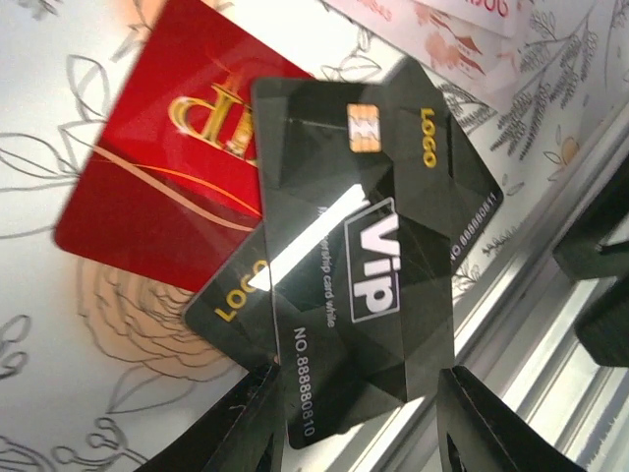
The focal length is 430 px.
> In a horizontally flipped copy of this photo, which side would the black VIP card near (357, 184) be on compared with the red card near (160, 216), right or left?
left
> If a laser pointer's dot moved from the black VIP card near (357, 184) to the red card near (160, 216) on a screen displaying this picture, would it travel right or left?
left
